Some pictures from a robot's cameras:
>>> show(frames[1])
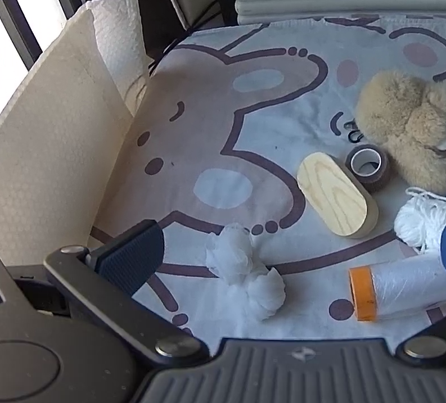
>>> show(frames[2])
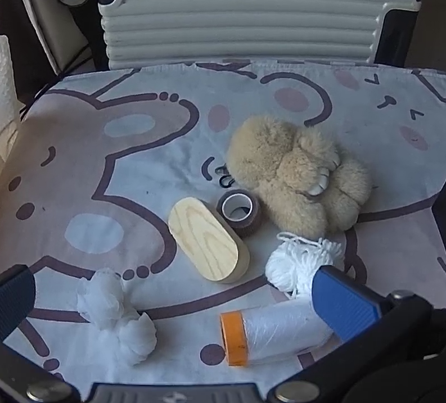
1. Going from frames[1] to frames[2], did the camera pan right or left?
right
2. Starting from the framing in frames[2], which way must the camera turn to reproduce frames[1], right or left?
left
